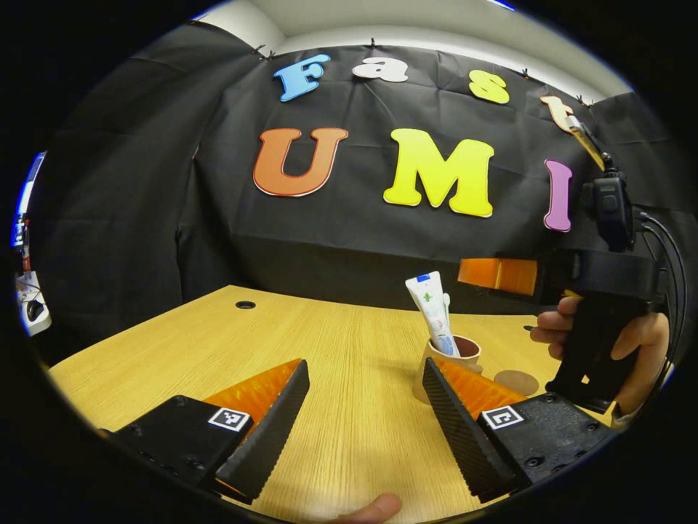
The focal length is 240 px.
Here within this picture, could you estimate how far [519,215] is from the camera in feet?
1.88

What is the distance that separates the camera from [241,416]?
0.06 m

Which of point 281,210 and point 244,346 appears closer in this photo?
point 244,346

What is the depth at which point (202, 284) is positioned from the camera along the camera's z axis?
25.65 inches

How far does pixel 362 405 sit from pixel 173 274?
0.70m

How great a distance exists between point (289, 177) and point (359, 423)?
0.66 metres

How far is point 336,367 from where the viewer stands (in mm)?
301

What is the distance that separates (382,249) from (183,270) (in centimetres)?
63.0

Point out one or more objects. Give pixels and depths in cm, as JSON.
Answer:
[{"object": "coaster", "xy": [516, 381], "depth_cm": 24.4}, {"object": "desktop", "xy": [356, 342], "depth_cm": 39.2}]

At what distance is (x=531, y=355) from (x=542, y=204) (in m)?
0.56

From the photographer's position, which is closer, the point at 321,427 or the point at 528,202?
the point at 321,427

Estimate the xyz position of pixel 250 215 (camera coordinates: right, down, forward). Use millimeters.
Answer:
(-289, -156, 626)

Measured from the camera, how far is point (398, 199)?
1.958 feet

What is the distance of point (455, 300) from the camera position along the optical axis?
63.0 centimetres

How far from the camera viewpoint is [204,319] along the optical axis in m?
0.39

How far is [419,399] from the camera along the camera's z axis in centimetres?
23.1

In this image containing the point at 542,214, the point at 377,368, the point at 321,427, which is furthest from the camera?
the point at 542,214

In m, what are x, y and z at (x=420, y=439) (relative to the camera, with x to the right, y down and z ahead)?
(0.067, 0.203, 0.160)
